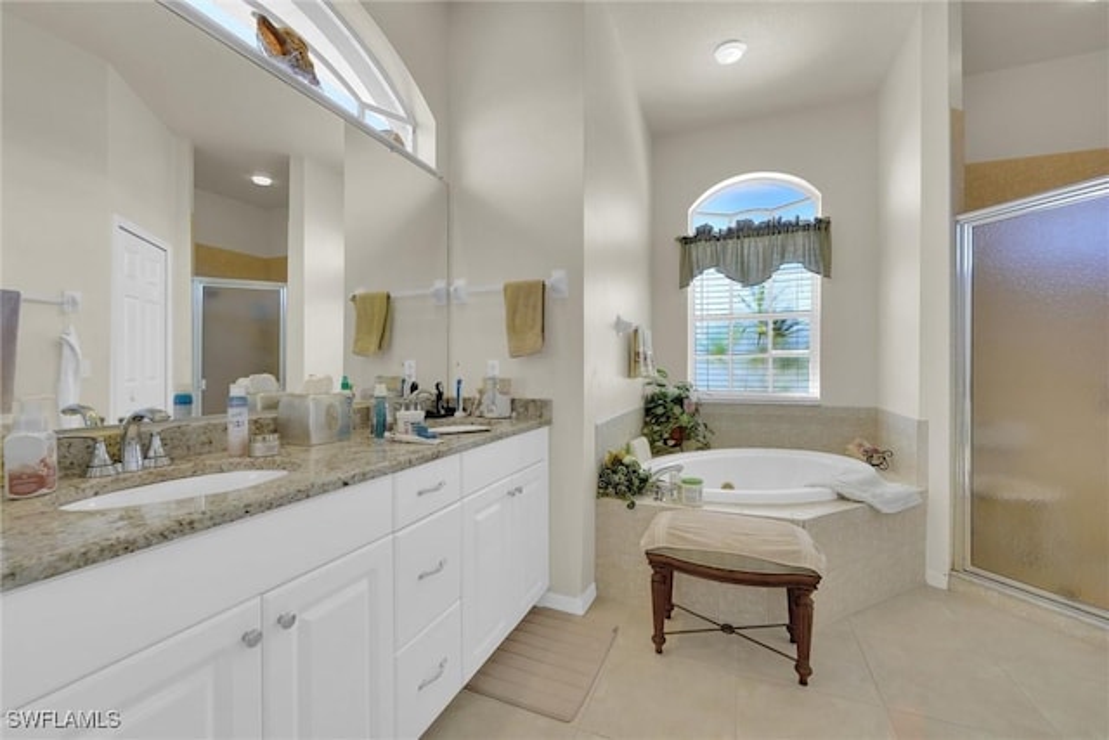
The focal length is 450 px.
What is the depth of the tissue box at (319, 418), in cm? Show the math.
Endpoints: (276, 418), (352, 418)
Physical span ≈ 25.1 cm
Apparent span = 352 - 276 = 76 px
Depth = focal length * physical span / apparent span = 450 * 25.1 / 76 = 148.6 cm
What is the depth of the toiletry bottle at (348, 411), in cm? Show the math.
Endpoints: (347, 375), (345, 437)
Physical span ≈ 22.0 cm
Apparent span = sqrt((347 - 345)^2 + (437 - 375)^2) = 62 px
Depth = focal length * physical span / apparent span = 450 * 22.0 / 62 = 159.7 cm
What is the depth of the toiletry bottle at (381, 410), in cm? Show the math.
Endpoints: (380, 383), (380, 438)
Physical span ≈ 20.4 cm
Apparent span = 438 - 383 = 55 px
Depth = focal length * physical span / apparent span = 450 * 20.4 / 55 = 166.9 cm
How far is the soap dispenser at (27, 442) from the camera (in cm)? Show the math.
Endpoints: (27, 398), (31, 498)
Physical span ≈ 19.7 cm
Apparent span = sqrt((31 - 27)^2 + (498 - 398)^2) = 100 px
Depth = focal length * physical span / apparent span = 450 * 19.7 / 100 = 88.7 cm
